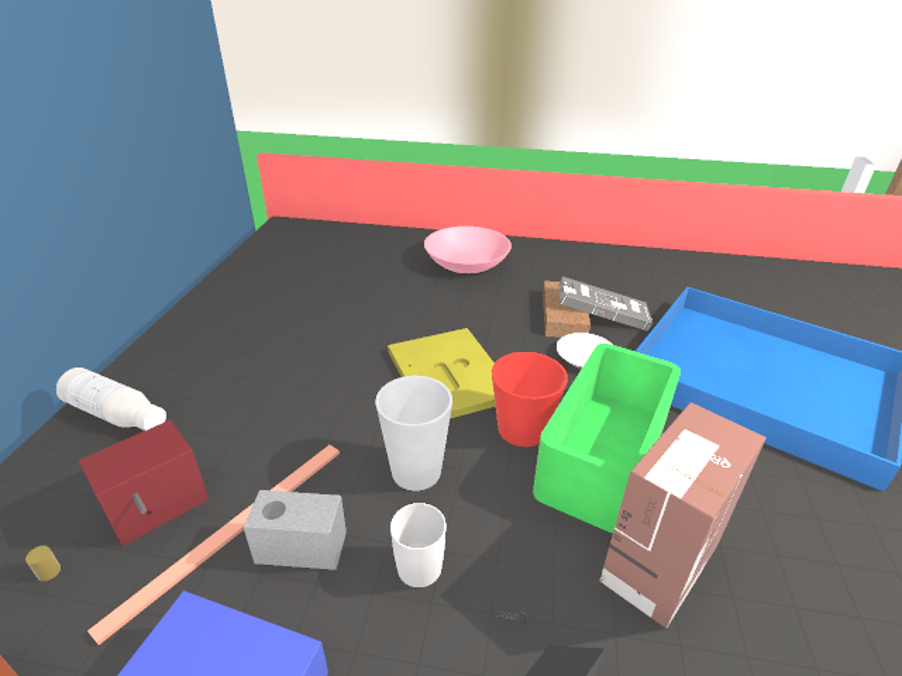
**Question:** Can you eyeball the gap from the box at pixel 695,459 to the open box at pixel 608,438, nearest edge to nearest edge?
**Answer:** About 11 mm

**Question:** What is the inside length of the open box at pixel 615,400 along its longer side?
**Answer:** About 181 mm

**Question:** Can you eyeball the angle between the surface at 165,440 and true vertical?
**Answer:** About 90°

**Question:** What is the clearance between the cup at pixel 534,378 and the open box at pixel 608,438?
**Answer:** About 5 mm

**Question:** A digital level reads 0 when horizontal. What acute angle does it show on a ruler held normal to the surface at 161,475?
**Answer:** About 0°

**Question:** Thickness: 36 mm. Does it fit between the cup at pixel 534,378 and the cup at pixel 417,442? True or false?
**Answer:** True

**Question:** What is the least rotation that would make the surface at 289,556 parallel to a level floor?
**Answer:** About 90°

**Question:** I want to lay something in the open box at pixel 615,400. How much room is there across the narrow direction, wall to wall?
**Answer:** About 82 mm

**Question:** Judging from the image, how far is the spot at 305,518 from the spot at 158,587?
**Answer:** About 143 mm

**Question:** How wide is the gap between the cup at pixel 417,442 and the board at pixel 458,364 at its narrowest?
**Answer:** About 46 mm

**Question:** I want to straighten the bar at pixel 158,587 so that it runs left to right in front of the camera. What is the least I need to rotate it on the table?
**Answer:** About 53°

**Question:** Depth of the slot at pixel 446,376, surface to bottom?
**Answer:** About 6 mm

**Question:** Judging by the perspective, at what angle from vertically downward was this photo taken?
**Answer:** About 55°

